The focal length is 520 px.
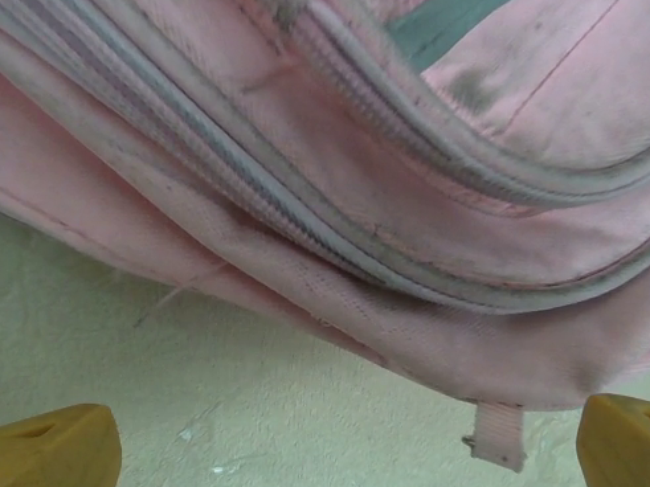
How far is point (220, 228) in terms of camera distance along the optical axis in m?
0.092

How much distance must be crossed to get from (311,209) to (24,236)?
0.066 metres

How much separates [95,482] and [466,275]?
2.97 inches

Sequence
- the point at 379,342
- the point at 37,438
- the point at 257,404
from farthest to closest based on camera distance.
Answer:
the point at 257,404
the point at 379,342
the point at 37,438

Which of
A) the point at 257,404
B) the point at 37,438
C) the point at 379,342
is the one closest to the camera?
the point at 37,438

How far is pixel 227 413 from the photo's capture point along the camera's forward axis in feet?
0.418

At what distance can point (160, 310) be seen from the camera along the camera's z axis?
4.81 inches

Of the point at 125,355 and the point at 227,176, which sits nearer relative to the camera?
the point at 227,176

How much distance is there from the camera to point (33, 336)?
0.113 metres

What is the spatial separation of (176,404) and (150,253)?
42 millimetres

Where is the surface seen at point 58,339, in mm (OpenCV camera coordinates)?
(-58, 21, 115)

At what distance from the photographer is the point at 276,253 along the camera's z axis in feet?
0.308

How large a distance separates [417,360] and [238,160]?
0.052 meters

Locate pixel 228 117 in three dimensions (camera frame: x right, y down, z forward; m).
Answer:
(-0.016, -0.020, 0.084)

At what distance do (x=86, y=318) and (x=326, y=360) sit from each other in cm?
5.9

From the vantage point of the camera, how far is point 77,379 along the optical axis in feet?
0.379

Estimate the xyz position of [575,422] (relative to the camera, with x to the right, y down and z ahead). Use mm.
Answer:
(82, 59, 168)

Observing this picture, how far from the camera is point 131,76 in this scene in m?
0.078

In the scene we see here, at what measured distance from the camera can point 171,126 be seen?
0.268 ft

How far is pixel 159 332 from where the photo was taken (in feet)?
0.401

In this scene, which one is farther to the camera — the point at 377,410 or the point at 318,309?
the point at 377,410

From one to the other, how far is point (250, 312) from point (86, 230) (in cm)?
4.5

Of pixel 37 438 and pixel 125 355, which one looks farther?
pixel 125 355
